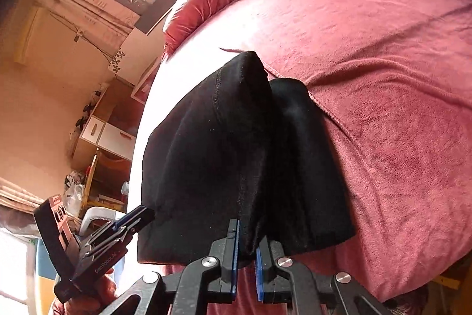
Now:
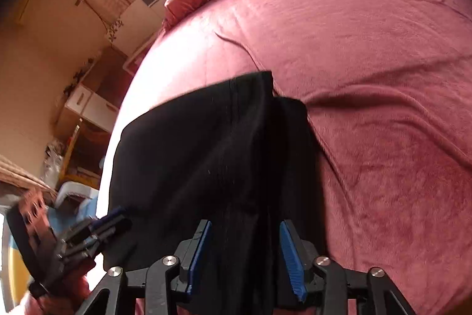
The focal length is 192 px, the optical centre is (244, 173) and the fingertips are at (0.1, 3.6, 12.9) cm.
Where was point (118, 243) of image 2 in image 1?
[144, 232]
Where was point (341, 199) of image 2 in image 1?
[352, 148]
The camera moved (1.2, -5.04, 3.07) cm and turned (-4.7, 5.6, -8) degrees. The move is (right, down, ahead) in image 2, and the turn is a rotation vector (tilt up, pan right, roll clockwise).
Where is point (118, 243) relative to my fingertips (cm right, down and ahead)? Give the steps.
In image 1: (144, 232)
Lens distortion: too large to triangulate
Estimated depth ≈ 20.0 cm
Right of the camera ≈ -16.6 cm
Down from the camera ≈ 9.2 cm
From the fingertips = (right, down, depth) - fingertips = (-16.6, 9.2, 20.0) - (0.1, 3.6, 12.9) = (-16.7, 5.6, 7.1) cm
Is that point where the fingertips would close? no
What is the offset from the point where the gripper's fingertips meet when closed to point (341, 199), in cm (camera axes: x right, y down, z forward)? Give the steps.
In image 1: (352, 148)
Lens distortion: too large to triangulate
Estimated depth ≈ 15.8 cm
Right of the camera ≈ 8.9 cm
Down from the camera ≈ 2.3 cm
From the fingertips = (right, down, depth) - fingertips = (8.9, 2.3, 15.8) - (0.1, 3.6, 12.9) = (8.8, -1.3, 2.9) cm
Is that point where the fingertips would close? no
